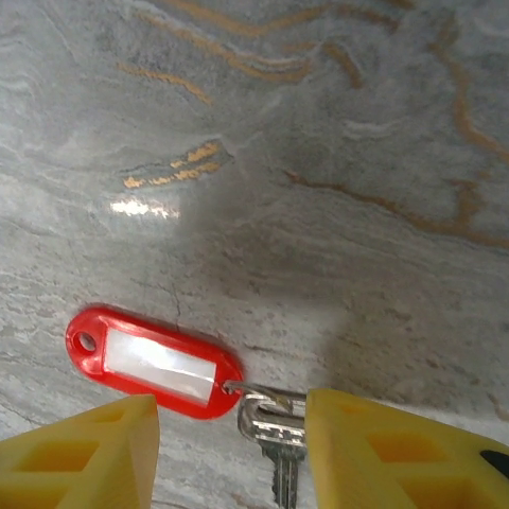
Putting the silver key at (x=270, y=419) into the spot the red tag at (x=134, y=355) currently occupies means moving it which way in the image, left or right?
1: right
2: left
2: left

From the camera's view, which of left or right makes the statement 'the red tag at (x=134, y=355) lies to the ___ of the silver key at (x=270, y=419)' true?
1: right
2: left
2: left

